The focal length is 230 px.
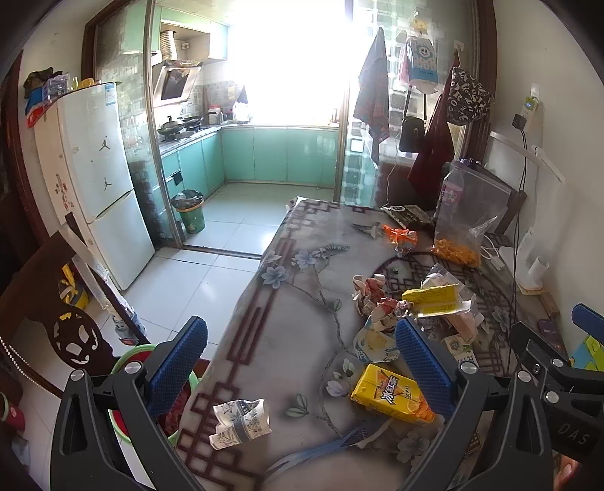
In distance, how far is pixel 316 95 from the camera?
2.387 metres

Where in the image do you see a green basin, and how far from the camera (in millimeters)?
(139, 355), 402 millimeters

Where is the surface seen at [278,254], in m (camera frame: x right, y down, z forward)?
(-0.059, 0.001, 0.564)

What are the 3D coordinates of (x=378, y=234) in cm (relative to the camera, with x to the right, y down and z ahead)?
(22.0, -5.6, 64.6)

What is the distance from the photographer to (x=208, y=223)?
208.0 centimetres

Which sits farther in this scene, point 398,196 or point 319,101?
point 319,101

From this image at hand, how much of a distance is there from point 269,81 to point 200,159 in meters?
1.397

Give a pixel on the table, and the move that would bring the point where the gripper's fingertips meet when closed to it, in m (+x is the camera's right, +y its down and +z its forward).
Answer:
[287,313], offset (-0.029, 0.078, 0.300)

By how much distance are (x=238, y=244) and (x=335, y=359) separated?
1.601 metres

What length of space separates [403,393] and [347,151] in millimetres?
1141

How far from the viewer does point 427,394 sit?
7.0 centimetres

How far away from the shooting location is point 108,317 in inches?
45.77

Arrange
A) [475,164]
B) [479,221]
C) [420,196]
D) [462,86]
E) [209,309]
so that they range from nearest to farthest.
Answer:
[479,221]
[462,86]
[475,164]
[420,196]
[209,309]

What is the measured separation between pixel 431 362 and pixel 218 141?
9.599 feet

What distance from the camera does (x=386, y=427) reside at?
0.258 m

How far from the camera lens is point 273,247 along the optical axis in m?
0.588

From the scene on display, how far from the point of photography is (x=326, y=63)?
6.926 feet

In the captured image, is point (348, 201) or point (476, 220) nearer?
point (476, 220)

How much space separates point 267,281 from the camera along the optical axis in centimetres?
49.3
